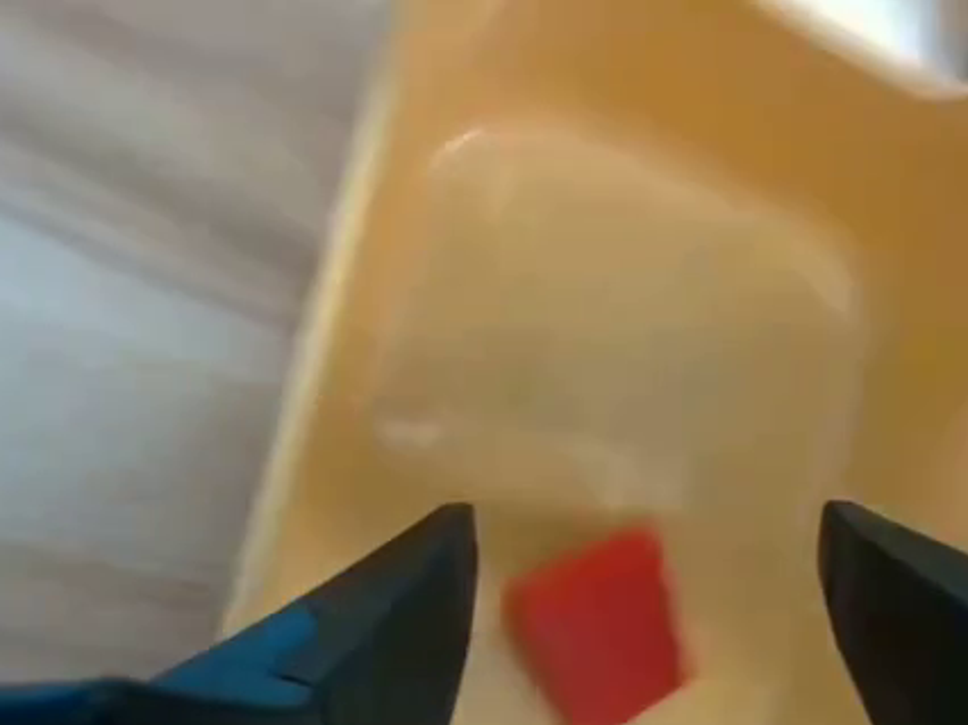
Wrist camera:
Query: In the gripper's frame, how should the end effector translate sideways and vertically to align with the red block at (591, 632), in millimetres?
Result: left 10 millimetres / down 44 millimetres
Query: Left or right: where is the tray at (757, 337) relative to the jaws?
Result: right
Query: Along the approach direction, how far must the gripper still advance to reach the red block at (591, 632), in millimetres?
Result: approximately 34 millimetres
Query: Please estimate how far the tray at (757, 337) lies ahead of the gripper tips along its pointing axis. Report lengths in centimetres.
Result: approximately 7.6 centimetres
